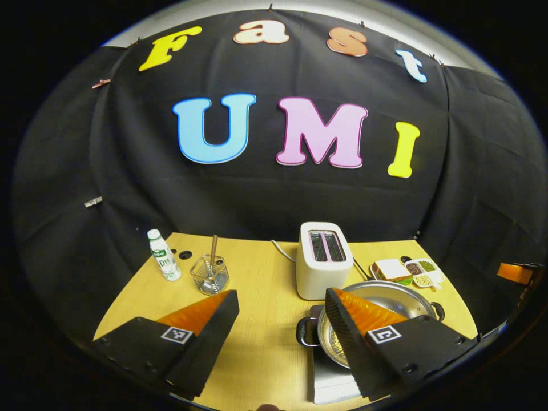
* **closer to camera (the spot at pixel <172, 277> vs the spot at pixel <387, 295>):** the spot at pixel <387, 295>
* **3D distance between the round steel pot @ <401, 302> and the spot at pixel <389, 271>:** 15cm
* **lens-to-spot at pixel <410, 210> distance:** 80cm
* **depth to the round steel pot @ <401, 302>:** 31cm
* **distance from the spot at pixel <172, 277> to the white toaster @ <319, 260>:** 46cm
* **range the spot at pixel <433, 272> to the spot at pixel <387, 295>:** 30cm
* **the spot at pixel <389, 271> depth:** 45cm
